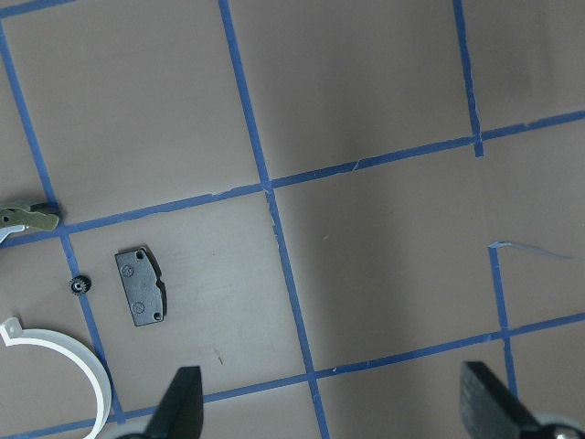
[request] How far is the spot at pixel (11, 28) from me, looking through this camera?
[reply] about 44.6 cm
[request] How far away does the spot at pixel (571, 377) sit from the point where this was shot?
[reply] about 52.4 cm
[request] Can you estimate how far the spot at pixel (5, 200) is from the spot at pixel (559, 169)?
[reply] about 62.9 cm
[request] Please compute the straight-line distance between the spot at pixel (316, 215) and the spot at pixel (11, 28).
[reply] about 38.3 cm
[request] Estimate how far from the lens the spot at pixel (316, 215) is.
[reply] about 48.6 cm
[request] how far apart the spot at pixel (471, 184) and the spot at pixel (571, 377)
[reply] about 27.9 cm
